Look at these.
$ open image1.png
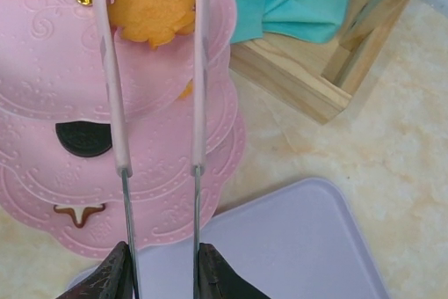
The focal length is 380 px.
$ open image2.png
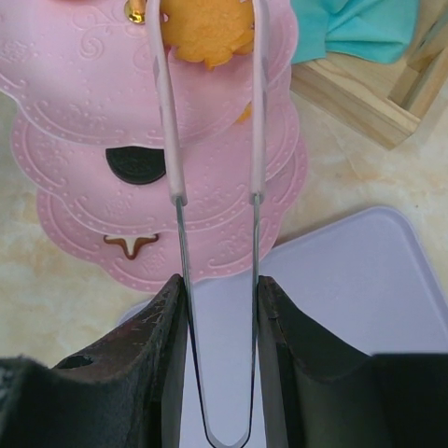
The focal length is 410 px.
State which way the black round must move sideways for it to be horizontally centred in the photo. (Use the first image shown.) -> Right.
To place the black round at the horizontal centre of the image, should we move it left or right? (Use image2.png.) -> Right.
